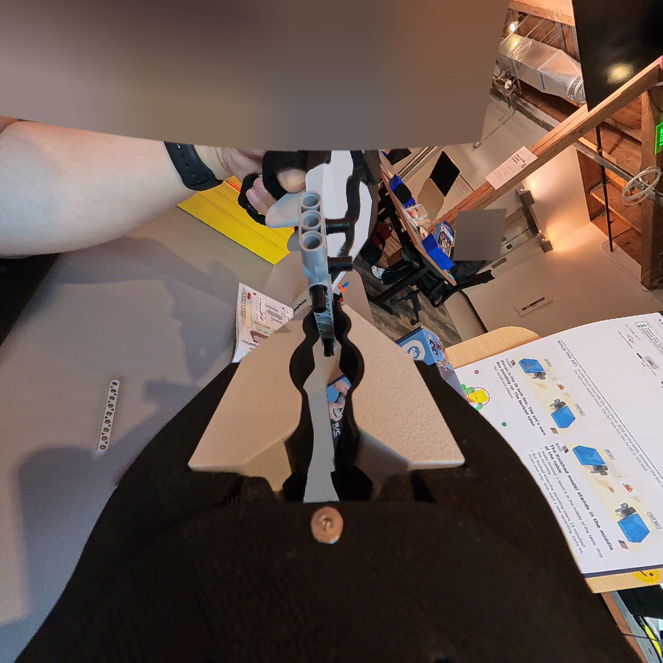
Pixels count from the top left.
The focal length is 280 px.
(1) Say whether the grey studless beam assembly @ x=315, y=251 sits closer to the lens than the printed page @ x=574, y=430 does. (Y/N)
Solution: Y
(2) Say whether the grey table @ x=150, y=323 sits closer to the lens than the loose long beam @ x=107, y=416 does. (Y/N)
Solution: N
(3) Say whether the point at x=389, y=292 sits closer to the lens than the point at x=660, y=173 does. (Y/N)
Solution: Y
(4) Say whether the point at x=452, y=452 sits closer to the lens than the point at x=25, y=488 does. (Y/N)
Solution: Y
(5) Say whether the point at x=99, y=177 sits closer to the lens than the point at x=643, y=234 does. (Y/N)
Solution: Y
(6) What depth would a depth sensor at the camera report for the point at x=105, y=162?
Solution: 0.232 m
